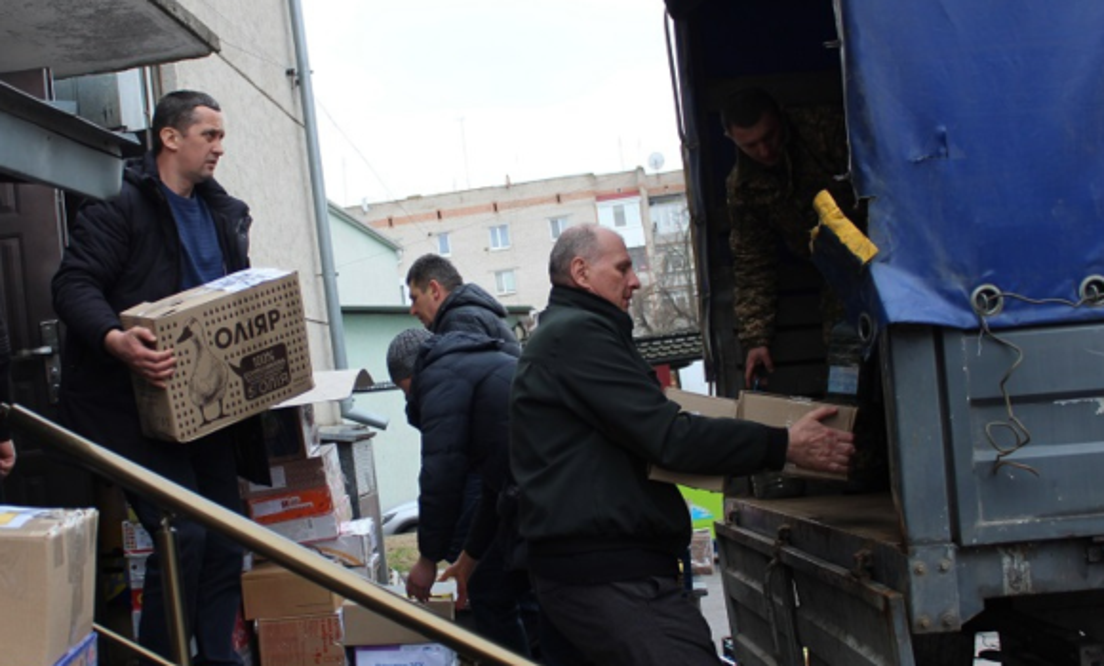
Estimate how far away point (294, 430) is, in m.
5.629
